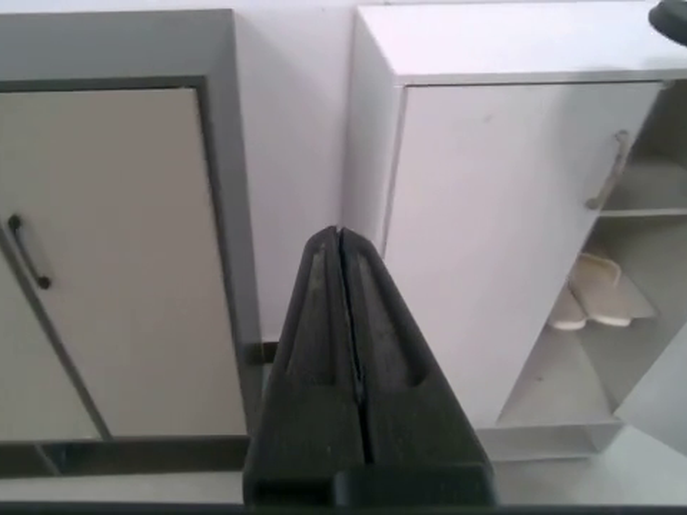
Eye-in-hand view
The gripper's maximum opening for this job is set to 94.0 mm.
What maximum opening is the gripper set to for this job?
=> The gripper's maximum opening is set to 94.0 mm.
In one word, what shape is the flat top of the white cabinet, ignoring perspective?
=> Rectangular
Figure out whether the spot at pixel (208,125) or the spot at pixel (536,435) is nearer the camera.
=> the spot at pixel (208,125)
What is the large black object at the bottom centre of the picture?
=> It is the gripper, with its two fingers closed together.
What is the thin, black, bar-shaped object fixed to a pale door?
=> It is a door handle.
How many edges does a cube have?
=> A cube has twelve edges.
